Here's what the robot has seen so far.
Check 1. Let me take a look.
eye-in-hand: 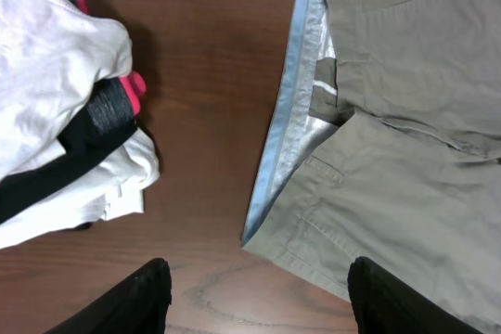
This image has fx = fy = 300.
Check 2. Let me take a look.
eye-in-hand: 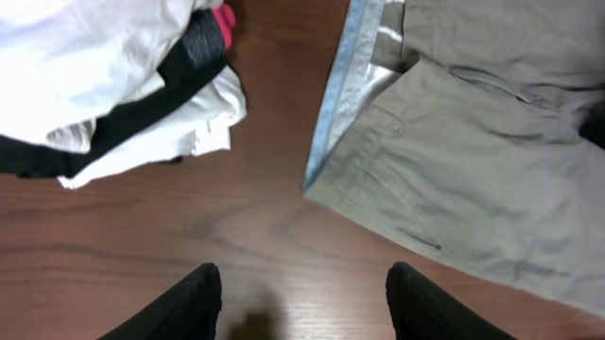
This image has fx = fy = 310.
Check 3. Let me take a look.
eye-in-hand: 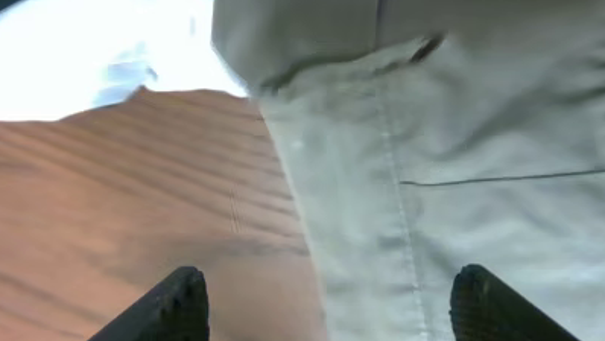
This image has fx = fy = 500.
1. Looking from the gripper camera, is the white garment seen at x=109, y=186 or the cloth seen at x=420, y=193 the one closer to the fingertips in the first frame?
white garment
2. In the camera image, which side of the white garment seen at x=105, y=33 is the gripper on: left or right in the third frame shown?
right
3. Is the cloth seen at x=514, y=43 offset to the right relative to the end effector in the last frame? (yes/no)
Yes
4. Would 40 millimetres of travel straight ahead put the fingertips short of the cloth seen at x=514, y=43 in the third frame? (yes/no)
Yes
